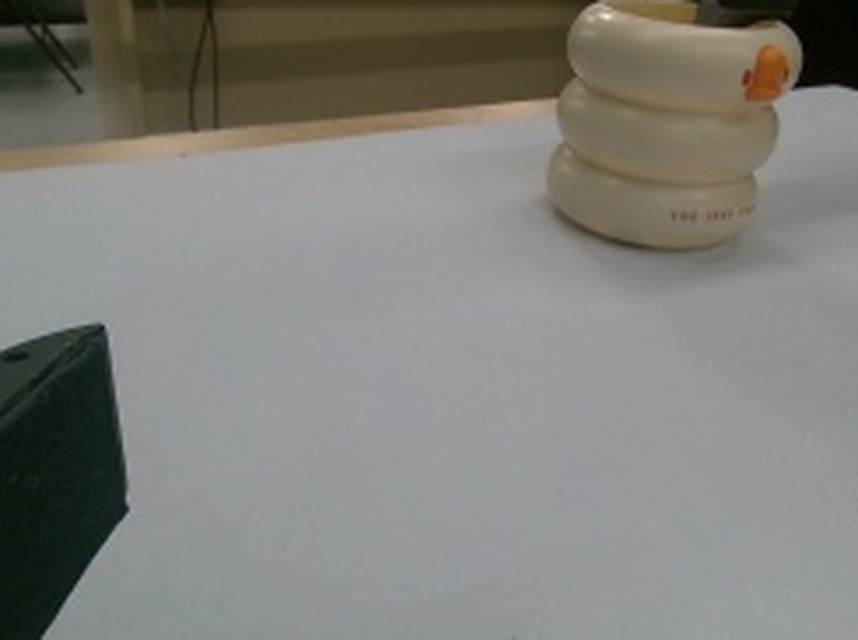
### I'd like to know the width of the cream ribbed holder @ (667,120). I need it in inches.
roughly 3.8in

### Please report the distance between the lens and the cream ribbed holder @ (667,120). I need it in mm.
roughly 326mm

